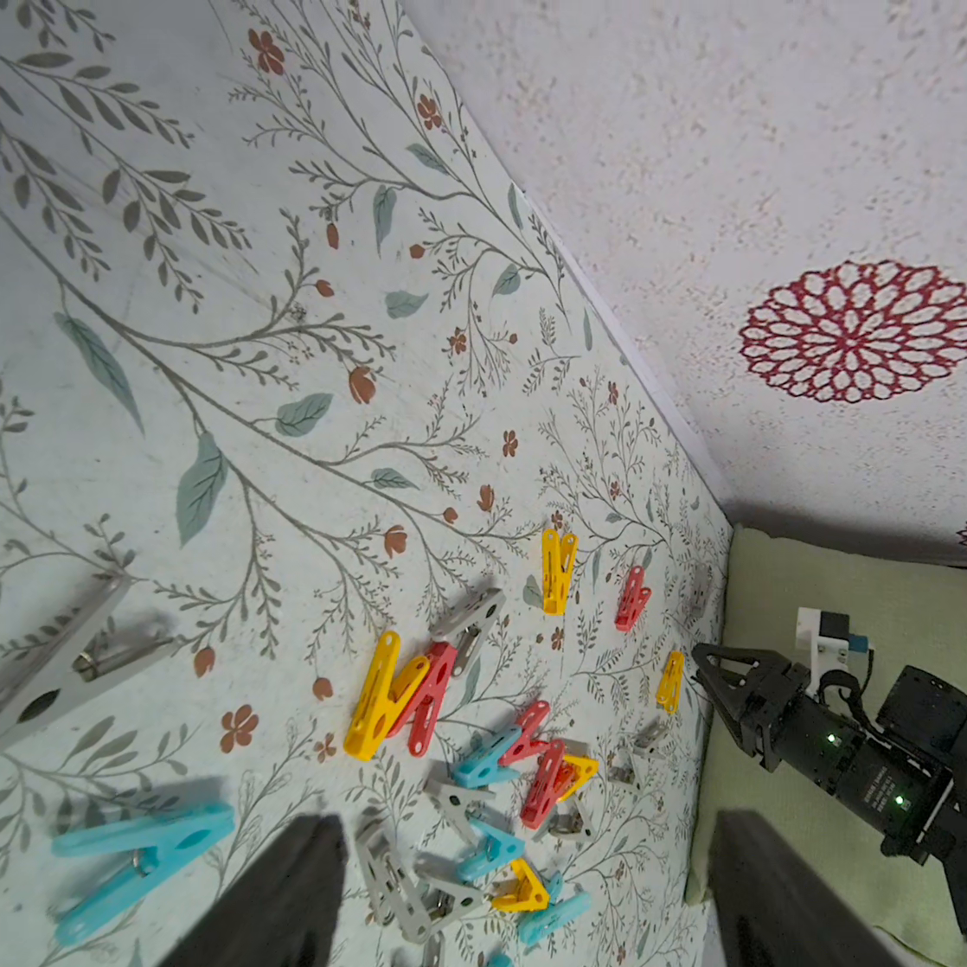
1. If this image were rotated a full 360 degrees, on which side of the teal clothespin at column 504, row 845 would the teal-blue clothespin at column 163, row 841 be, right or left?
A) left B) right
A)
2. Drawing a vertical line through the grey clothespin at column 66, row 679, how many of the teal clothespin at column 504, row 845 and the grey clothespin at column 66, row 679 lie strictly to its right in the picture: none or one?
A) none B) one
B)
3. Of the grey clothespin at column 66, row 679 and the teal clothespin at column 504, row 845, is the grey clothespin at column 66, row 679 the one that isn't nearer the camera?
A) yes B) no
B)
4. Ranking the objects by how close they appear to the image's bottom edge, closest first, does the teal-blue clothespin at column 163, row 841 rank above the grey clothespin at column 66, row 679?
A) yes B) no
A)
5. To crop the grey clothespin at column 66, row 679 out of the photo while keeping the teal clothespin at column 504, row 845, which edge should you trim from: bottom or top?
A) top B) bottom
A)
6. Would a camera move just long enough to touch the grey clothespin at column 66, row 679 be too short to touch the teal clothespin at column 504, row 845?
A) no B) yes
B)
